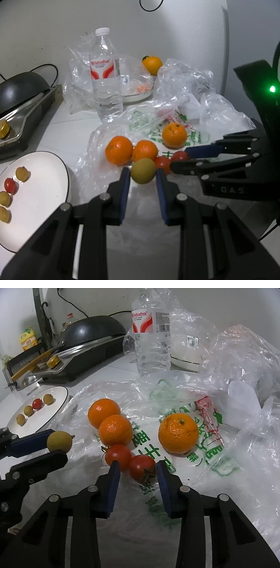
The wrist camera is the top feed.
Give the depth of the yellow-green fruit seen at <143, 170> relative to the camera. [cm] 11.4cm, roughly.
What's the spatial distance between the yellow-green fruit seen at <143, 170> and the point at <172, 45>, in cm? Estimated: 68.7cm.
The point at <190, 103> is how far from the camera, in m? 0.247m.
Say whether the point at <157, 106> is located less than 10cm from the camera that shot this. No.
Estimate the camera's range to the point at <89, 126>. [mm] It's 304mm away.
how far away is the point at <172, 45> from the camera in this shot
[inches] Around 21.2in.
